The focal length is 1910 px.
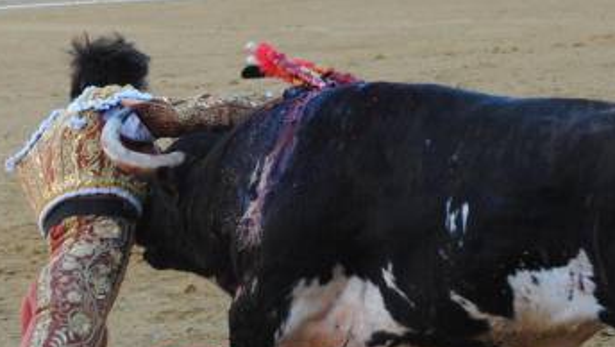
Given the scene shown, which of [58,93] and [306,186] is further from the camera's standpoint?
[58,93]

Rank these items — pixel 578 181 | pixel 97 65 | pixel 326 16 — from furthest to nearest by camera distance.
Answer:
pixel 326 16 → pixel 97 65 → pixel 578 181

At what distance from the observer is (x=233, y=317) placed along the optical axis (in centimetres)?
374

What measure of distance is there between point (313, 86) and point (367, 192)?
1.28 ft

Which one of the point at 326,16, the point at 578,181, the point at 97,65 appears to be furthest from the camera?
the point at 326,16

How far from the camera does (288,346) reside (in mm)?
3723

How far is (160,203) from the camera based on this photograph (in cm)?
389

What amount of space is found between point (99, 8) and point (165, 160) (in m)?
11.5

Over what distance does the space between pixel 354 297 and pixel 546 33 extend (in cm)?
717

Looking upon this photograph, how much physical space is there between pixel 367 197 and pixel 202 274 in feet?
1.65

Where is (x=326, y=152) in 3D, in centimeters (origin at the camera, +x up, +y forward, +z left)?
(4, 367, -4)

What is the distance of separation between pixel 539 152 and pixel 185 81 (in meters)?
6.42

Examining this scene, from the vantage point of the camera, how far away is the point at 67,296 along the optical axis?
3.63 m

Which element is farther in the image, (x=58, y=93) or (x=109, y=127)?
(x=58, y=93)

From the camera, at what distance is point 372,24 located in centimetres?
1198

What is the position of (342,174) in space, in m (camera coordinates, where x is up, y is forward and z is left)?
(0.00, 3.64, -0.07)

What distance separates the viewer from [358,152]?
3.65 metres

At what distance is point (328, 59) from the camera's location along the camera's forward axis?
10.3 m

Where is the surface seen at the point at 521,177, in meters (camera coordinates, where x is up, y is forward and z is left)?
(-0.01, 3.42, -0.38)

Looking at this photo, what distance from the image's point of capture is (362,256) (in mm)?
3628

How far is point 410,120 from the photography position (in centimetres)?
365

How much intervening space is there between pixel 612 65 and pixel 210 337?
427 centimetres
